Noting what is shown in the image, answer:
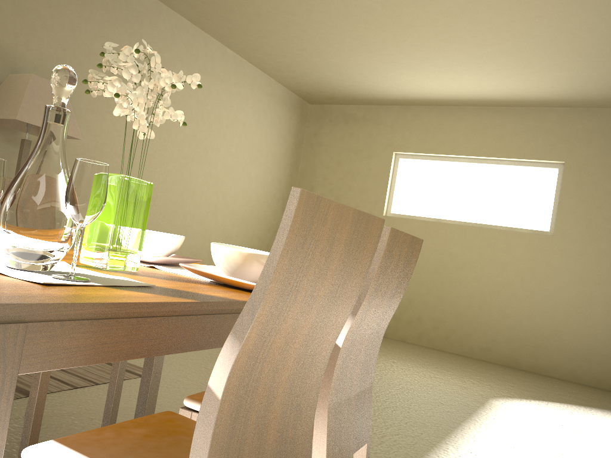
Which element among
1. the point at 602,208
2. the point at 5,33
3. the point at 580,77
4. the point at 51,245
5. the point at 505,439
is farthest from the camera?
the point at 602,208

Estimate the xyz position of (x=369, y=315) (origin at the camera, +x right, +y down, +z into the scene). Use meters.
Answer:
(0.17, 0.23, 1.40)

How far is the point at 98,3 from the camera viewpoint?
4385 mm

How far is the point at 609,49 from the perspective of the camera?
4.42m

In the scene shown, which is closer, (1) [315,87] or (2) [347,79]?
(2) [347,79]

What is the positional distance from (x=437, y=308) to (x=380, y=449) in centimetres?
395

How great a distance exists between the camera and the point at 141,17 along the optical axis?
4.78 meters

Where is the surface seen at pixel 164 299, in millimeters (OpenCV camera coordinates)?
(-265, 133, 997)

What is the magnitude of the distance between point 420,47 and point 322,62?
4.03 feet

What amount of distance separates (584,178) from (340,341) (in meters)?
5.46

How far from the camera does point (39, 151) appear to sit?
3.47 feet

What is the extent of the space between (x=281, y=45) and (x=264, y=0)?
3.20ft

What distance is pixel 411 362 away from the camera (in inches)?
205

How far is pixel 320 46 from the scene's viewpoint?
538 cm

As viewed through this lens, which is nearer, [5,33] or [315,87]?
[5,33]

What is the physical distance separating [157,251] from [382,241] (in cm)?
84

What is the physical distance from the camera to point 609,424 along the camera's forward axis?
4002 millimetres

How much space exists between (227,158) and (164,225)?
3.92ft

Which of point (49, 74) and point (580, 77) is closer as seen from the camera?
point (49, 74)

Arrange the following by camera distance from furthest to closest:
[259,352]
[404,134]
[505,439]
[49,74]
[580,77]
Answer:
[404,134] > [580,77] > [49,74] > [505,439] > [259,352]

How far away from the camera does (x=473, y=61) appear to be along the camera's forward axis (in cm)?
513

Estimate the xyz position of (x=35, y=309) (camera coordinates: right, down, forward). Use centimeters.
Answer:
(-38, 11, 74)

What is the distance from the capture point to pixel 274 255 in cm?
80
